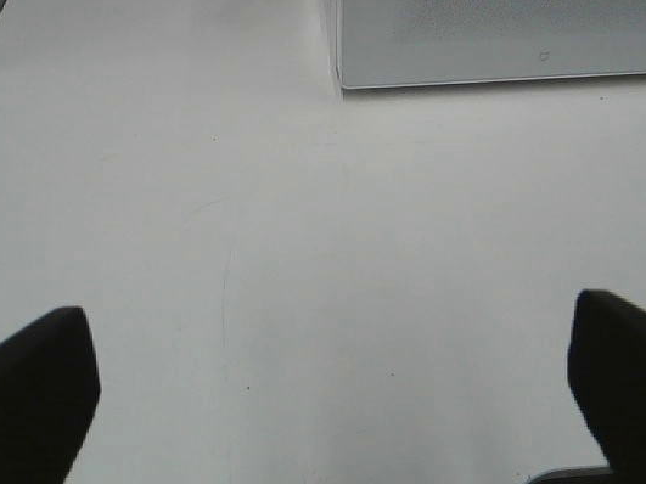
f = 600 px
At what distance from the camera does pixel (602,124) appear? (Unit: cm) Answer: I'd say 51.8 cm.
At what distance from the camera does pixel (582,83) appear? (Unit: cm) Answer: I'd say 55.0 cm.
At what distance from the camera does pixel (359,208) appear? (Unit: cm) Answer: I'd say 47.0 cm.
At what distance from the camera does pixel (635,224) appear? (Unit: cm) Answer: I'd say 45.4 cm.
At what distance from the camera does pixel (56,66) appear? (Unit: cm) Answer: I'd say 58.6 cm.
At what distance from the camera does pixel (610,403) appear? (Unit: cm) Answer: I'd say 10.9 cm.
